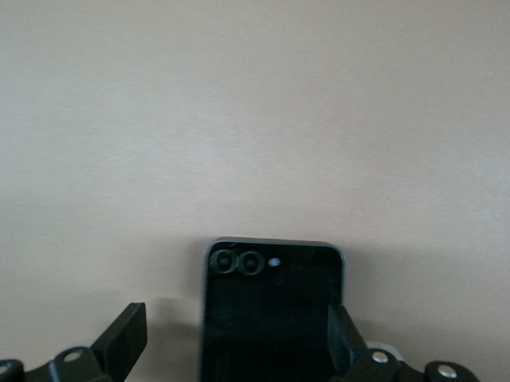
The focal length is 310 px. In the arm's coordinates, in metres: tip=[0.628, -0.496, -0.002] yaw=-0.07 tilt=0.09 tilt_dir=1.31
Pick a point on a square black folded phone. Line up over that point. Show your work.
Square black folded phone: pixel (271, 310)
Going straight down, the gripper lands at: (238, 311)
Offset right in the picture ≈ 0.017 m
Offset up in the picture ≈ 0.005 m
Picture right, in the arm's axes = (cos(yaw), sin(yaw)) = (cos(-0.07), sin(-0.07)) = (0.998, -0.070)
Picture up, in the arm's axes = (-sin(yaw), cos(yaw)) = (0.070, 0.998)
Move = offset right * picture right + offset up * picture up = 0.017 * (0.998, -0.070) + 0.005 * (0.070, 0.998) = (0.017, 0.004) m
Goal = tip + move = (0.628, -0.496) + (0.017, 0.004) = (0.645, -0.492) m
Distance to move = sqrt(0.017^2 + 0.004^2) = 0.017 m
Lined up to begin with (within 0.02 m)? 0.017 < 0.02, so yes
